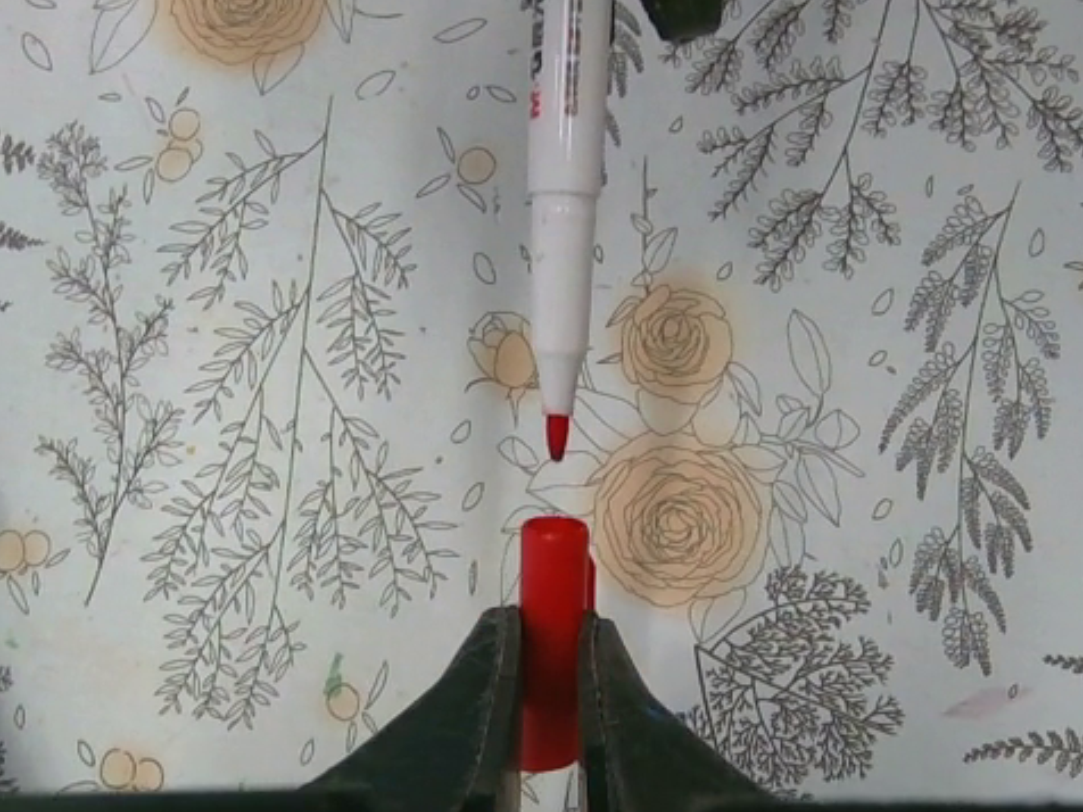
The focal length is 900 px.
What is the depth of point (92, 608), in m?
0.217
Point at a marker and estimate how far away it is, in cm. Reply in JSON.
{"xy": [565, 114], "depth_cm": 11.8}
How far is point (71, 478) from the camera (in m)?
0.219
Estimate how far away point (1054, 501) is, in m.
0.198
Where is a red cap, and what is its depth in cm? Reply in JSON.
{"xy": [556, 597], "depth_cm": 14.0}
